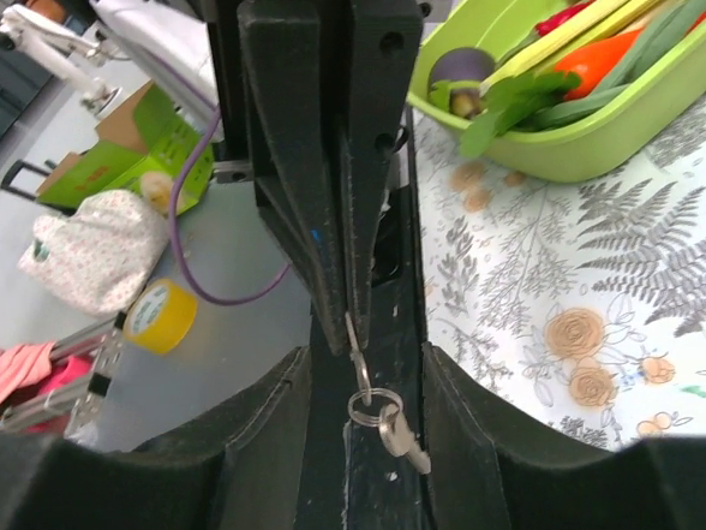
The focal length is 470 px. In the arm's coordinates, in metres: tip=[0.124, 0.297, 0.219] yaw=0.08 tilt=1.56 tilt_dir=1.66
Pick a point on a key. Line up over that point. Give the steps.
Key: pixel (393, 429)
Going straight down, the gripper lands at: (550, 508)
Offset right in the image: about -0.015 m
Offset up in the image: about -0.008 m (measured in the arm's xy plane; from this camera angle, the point appears above the landing spot)
Image right, in the arm's axes = (cos(yaw), sin(yaw)) = (cos(0.08), sin(0.08)) = (0.997, 0.080)
Image up, in the arm's axes = (-sin(yaw), cos(yaw)) = (-0.080, 0.997)
Move = offset right * image right + offset up * image up = -0.015 * (0.997, 0.080) + (-0.008) * (-0.080, 0.997) = (-0.014, -0.009) m
New position = tip + move = (0.124, 0.297) + (-0.014, -0.009) = (0.110, 0.288) m
Distance to move = sqrt((-0.014)^2 + (-0.009)^2) = 0.017 m
Lined up before moving (within 0.02 m)? 0.017 < 0.02, so yes
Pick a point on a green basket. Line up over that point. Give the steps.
Green basket: pixel (575, 153)
Going straight down, the gripper lands at: (550, 508)
Offset right in the image: about 0.087 m
Offset up in the image: about 0.223 m
Image right, in the arm's axes = (cos(yaw), sin(yaw)) = (cos(0.08), sin(0.08)) = (0.997, 0.080)
Image up, in the arm's axes = (-sin(yaw), cos(yaw)) = (-0.080, 0.997)
Move = offset right * image right + offset up * image up = 0.087 * (0.997, 0.080) + 0.223 * (-0.080, 0.997) = (0.069, 0.229) m
New position = tip + move = (0.124, 0.297) + (0.069, 0.229) = (0.193, 0.526) m
Distance to move = sqrt(0.069^2 + 0.229^2) = 0.239 m
Lined up before moving (within 0.02 m)? 0.239 >= 0.02, so no
